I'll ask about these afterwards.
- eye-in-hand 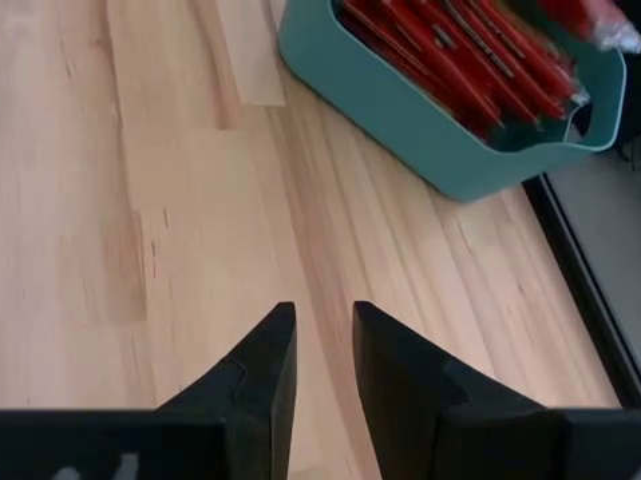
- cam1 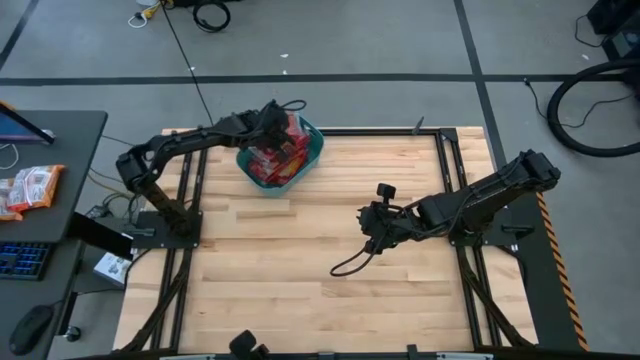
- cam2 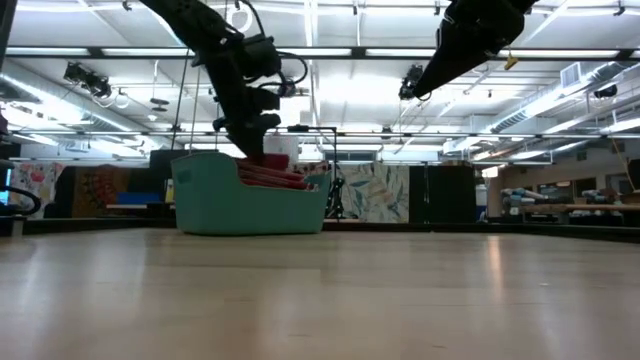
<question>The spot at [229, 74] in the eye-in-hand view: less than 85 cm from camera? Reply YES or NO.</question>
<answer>YES</answer>
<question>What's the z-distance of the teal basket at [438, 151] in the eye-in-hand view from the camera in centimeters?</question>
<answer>35.9</answer>
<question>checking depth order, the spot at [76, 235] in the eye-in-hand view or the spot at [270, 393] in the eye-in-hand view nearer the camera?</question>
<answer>spot at [270, 393] in the eye-in-hand view</answer>
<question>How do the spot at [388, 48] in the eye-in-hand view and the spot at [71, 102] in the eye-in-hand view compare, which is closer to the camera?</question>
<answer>spot at [71, 102] in the eye-in-hand view</answer>
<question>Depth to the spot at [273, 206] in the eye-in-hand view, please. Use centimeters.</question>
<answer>32.1</answer>
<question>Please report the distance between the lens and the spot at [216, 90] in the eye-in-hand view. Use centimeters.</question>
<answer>34.1</answer>
